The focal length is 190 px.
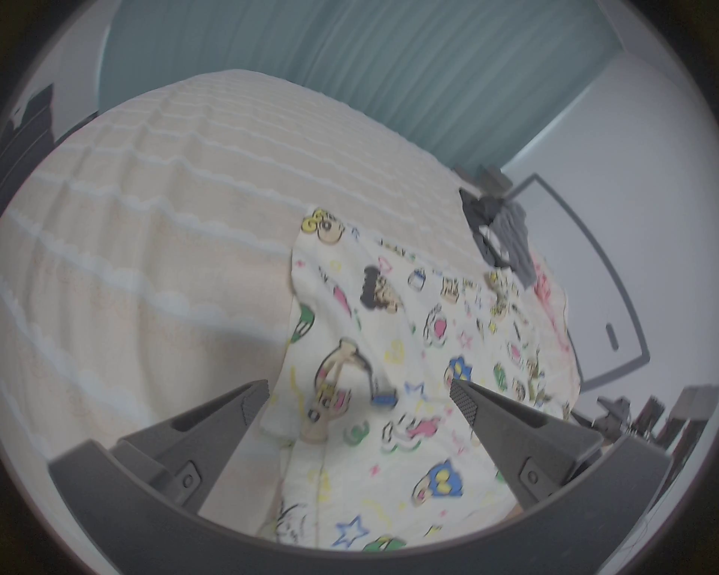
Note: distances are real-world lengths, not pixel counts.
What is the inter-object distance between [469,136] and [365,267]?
168.5 cm

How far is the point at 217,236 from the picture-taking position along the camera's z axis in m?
0.14

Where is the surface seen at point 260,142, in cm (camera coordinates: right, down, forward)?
(-15.9, -23.6, 24.7)

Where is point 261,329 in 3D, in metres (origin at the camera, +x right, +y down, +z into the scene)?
(-0.070, 0.030, 0.128)

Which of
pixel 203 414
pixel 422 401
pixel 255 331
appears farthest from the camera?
pixel 422 401

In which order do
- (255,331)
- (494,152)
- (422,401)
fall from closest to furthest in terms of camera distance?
(255,331) < (422,401) < (494,152)

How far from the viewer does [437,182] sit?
0.63 m

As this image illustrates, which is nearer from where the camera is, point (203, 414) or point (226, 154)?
point (203, 414)

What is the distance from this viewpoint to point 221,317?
11.7 cm

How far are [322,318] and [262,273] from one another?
62 mm

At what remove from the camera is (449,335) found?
227 millimetres

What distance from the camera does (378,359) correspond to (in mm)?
143

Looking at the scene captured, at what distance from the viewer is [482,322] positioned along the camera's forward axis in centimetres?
28.0

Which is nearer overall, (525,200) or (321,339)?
(321,339)

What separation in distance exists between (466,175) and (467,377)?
174.3cm

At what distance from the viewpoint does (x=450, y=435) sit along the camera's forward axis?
0.444 feet

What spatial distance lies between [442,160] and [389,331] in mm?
1714

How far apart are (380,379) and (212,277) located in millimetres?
149

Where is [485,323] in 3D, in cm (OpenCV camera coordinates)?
(20.9, 5.9, 28.4)

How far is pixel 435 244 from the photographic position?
1.086 feet

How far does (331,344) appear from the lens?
138 millimetres

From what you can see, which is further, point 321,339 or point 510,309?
point 510,309

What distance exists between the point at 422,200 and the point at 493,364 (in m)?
0.38
